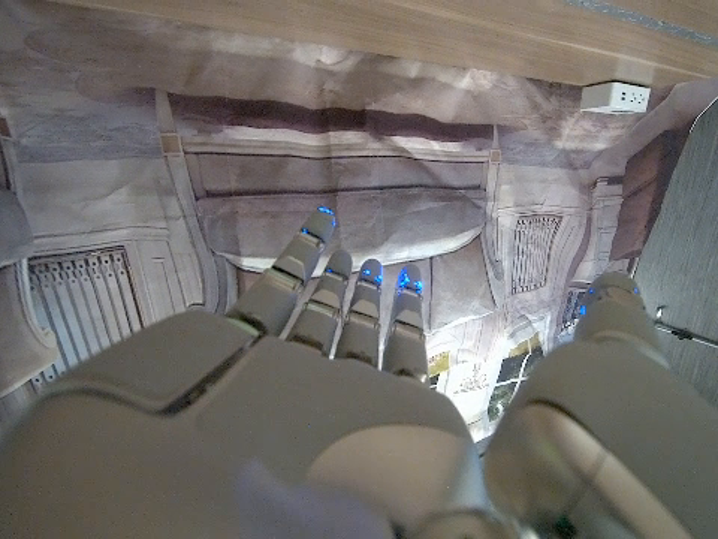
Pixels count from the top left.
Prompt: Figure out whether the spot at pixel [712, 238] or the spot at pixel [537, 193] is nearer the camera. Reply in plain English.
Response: Between the spot at pixel [537, 193] and the spot at pixel [712, 238], the one more in the foreground is the spot at pixel [537, 193].

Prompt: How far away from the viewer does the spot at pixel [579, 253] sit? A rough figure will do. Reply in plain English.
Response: The spot at pixel [579, 253] is at a depth of 85 cm.

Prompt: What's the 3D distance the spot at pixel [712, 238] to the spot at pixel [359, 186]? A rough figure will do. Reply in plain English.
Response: As the crow flies, the spot at pixel [712, 238] to the spot at pixel [359, 186] is 177 cm.

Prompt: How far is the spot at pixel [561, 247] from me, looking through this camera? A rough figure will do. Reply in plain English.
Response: The spot at pixel [561, 247] appears at a camera distance of 82 cm.

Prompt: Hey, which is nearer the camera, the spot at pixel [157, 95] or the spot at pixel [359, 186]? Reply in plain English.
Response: In the depth comparison of the spot at pixel [157, 95] and the spot at pixel [359, 186], the closer one is the spot at pixel [157, 95].

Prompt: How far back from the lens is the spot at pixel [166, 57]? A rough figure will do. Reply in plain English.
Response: From the viewpoint of this photo, the spot at pixel [166, 57] is 45 cm away.

